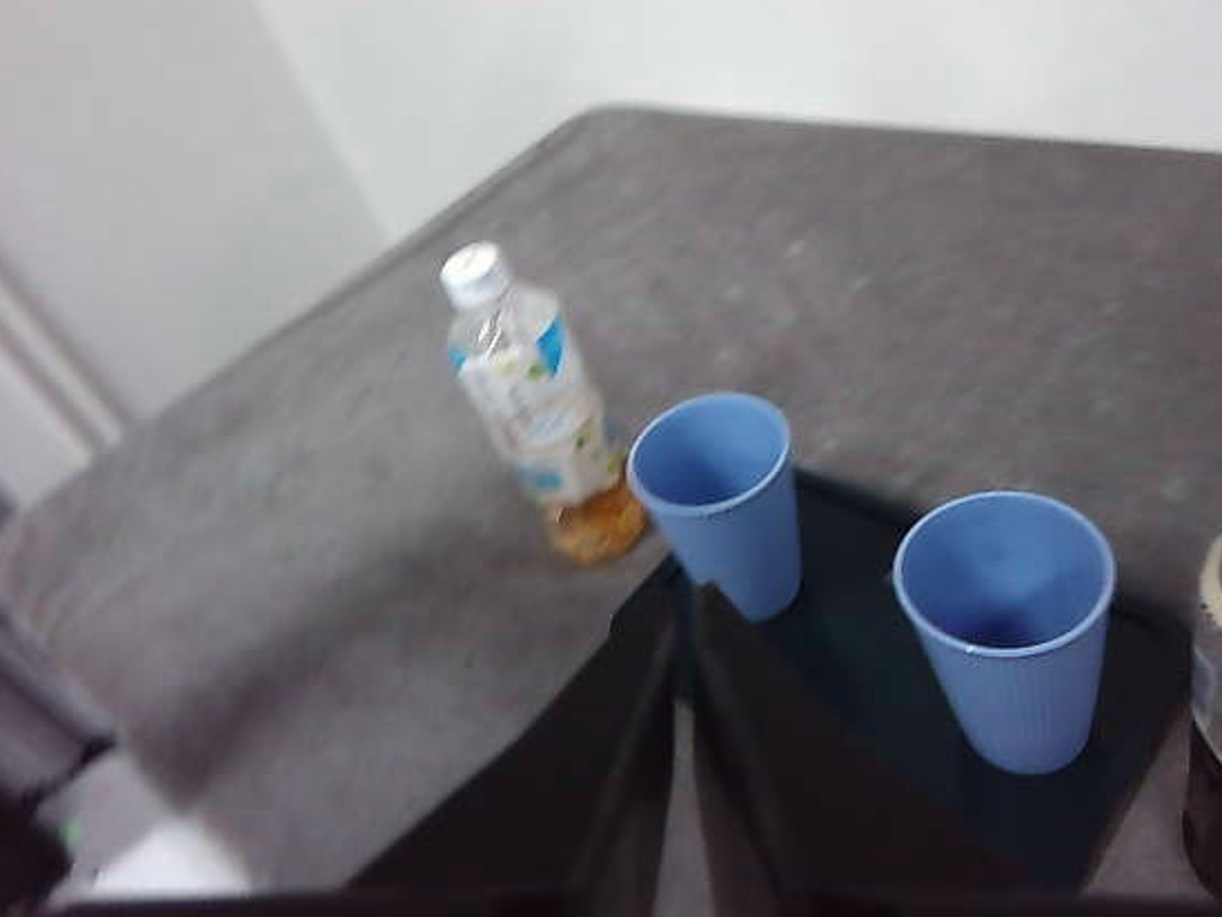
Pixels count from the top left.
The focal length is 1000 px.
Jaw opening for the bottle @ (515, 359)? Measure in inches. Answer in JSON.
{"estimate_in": 2.2}

